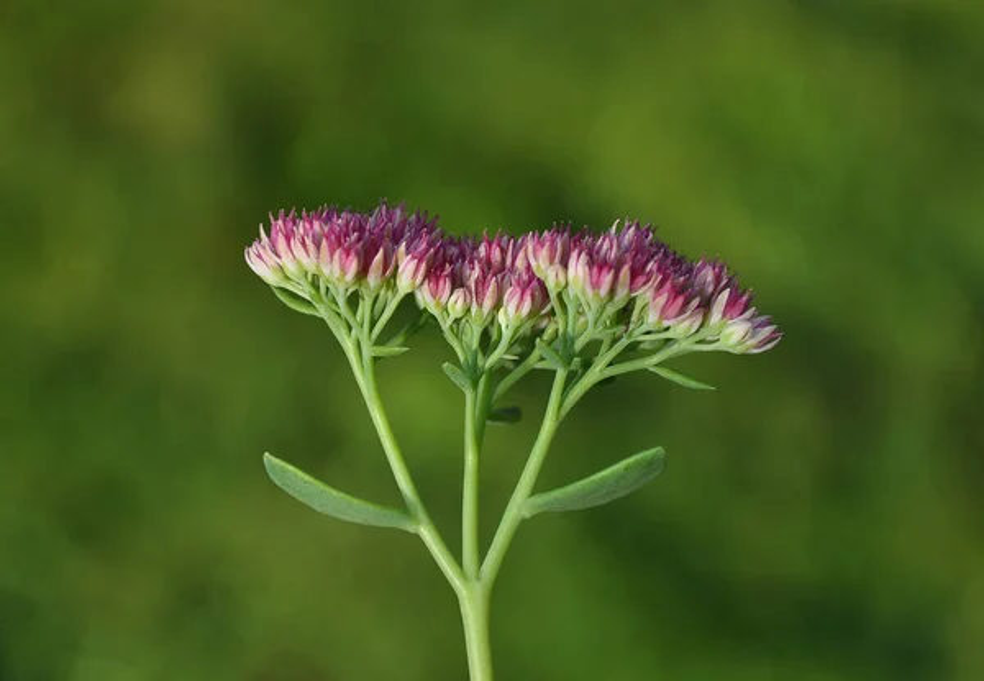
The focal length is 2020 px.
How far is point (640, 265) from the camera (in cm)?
39.3
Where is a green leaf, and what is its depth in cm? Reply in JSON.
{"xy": [333, 498], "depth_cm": 38.8}
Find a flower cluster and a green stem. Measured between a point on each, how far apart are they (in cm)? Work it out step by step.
Flower cluster: pixel (517, 278), depth ≈ 39.8 cm
Green stem: pixel (399, 466), depth ≈ 38.5 cm
Offset in the image plane ≈ 4.3 cm
Depth offset = 39.8 - 38.5 = 1.3 cm
Total distance = √(offset in the image plane² + depth offset²) = √(4.3² + 1.3²) = 4.5 cm
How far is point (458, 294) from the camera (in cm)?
39.2
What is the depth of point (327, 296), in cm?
41.6
